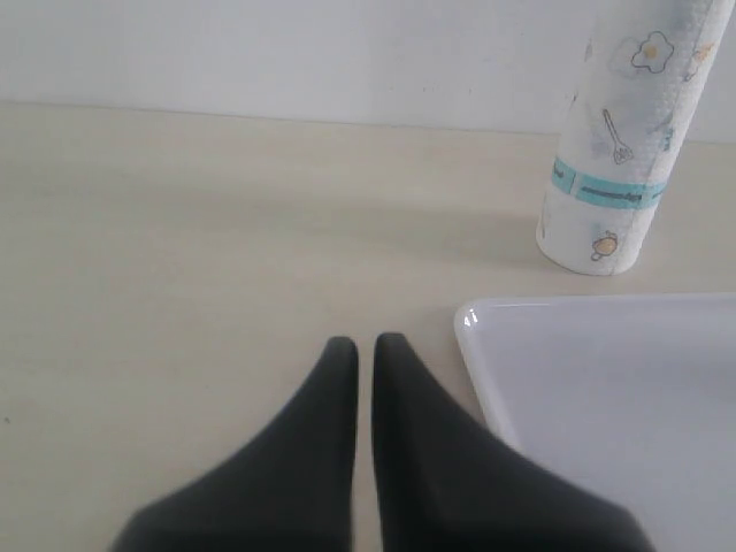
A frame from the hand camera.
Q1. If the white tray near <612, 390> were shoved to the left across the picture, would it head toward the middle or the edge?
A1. The middle

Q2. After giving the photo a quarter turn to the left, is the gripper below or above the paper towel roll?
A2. Below

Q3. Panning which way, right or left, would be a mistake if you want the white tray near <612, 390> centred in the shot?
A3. Left

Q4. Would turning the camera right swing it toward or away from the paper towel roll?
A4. Toward

